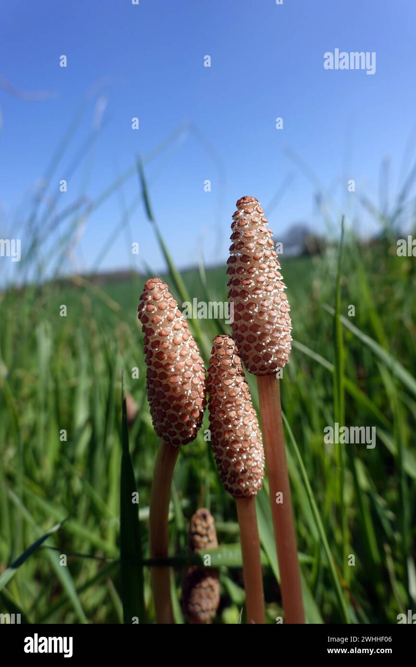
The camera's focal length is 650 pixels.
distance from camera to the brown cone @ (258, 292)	0.115 meters.
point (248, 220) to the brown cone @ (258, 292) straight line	0.013 meters.
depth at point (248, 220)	0.116 meters.
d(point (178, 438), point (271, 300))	0.030 meters.
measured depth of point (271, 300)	0.116 meters.
